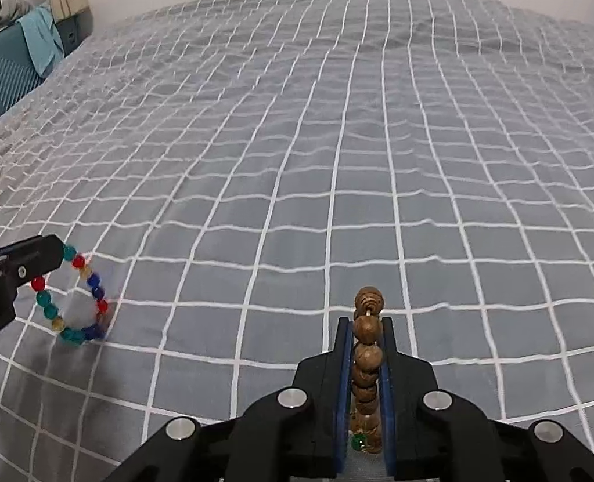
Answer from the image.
The spot at (541, 108) is more remote from the camera than the spot at (90, 236) by 11.7 cm.
The spot at (135, 337) has a depth from the camera of 20.8 cm.
Depth-wise, of the spot at (261, 165) and the spot at (432, 17), the nearer is the spot at (261, 165).
Straight-line distance, the spot at (135, 337) to the spot at (261, 165): 19.6 cm.
The range from the camera to the spot at (319, 47) is 61.1 cm.
From the viewpoint of this photo, the spot at (369, 152) is 33.4 cm away.
The direct distance between the spot at (541, 108) and the spot at (319, 47) works out to 41.4 cm.
